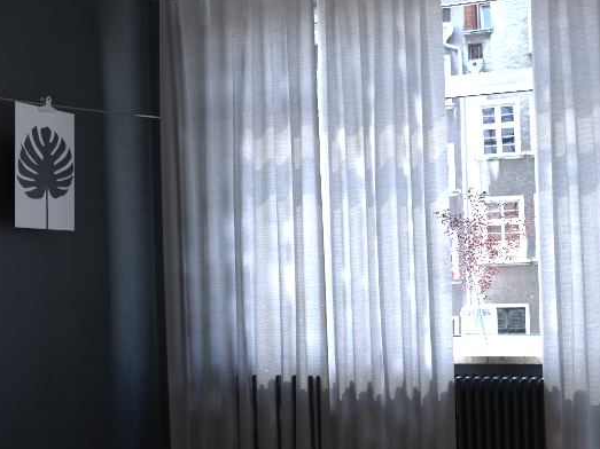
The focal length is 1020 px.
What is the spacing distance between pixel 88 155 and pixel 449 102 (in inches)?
73.7

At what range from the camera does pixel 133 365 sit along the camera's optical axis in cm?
559

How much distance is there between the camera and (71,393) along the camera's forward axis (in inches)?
202

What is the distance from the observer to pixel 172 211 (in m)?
5.54

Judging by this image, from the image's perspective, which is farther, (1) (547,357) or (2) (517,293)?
(2) (517,293)

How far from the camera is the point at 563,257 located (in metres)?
4.53

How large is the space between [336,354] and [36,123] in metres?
1.79

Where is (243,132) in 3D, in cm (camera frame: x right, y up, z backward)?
(-29, 48, -539)

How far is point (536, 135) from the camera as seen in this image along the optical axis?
15.3 feet

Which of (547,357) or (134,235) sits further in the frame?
(134,235)

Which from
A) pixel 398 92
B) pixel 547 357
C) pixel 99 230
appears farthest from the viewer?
pixel 99 230

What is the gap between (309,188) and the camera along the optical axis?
5.21 m

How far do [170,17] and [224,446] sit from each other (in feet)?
7.52

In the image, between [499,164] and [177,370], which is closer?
[499,164]

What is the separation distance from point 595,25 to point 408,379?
1.88 meters

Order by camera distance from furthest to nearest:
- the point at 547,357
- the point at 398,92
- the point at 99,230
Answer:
the point at 99,230 → the point at 398,92 → the point at 547,357

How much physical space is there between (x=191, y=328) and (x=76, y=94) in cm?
135

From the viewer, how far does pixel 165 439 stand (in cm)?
574

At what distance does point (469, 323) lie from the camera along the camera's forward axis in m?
4.93

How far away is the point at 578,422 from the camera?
4.54 meters

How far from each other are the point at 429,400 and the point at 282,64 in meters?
1.86

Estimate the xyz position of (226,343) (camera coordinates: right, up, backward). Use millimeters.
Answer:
(-379, -620, -5361)

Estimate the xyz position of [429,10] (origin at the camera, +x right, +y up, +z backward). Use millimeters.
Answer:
(625, 1032, -4880)
